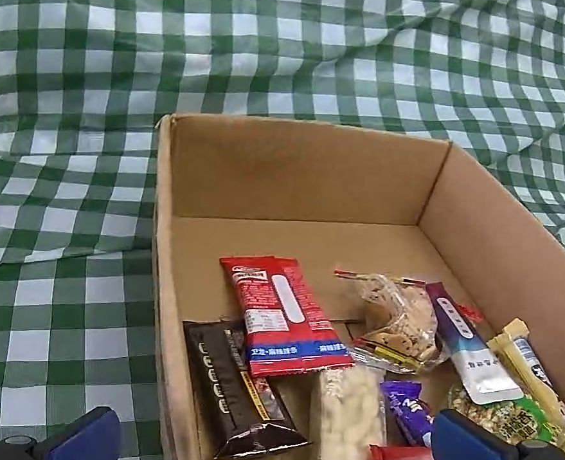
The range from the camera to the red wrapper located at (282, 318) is 31.7 cm.
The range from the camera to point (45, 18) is 48.0 cm.
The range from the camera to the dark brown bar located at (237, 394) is 26.5 cm.
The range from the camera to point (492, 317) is 38.9 cm.
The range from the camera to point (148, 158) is 56.0 cm.
